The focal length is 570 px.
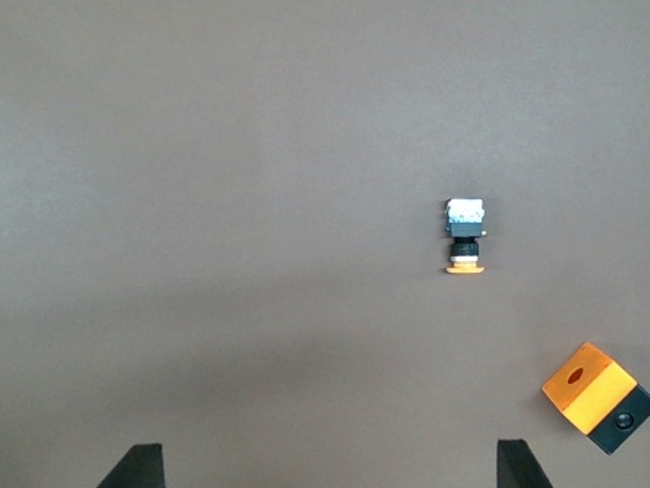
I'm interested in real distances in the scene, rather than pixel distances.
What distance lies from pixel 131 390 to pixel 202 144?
285 millimetres

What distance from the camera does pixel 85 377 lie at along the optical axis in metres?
0.651

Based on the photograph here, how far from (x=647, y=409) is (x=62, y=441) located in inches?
24.62

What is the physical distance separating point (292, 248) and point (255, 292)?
0.063m

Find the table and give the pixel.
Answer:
(330, 455)

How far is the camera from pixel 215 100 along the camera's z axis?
0.606 meters

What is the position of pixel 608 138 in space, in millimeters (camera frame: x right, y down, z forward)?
(294, -110, 566)

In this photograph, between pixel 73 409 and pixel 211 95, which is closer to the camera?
pixel 211 95

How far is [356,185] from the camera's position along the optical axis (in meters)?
0.598

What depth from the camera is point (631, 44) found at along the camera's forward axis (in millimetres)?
554

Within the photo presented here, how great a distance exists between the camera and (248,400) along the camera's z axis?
63.4cm

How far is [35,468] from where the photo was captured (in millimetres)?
668

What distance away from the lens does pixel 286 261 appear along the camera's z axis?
0.614 metres

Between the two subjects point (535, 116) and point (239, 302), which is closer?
point (535, 116)

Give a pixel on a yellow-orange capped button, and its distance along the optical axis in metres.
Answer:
(464,238), 0.570 metres

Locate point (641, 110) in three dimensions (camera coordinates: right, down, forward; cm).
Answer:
(32.7, -13.8, 56.0)

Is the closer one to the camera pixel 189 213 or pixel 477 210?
pixel 477 210

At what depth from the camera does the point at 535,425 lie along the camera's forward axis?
1.981 feet

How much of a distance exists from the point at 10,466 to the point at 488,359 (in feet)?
1.820
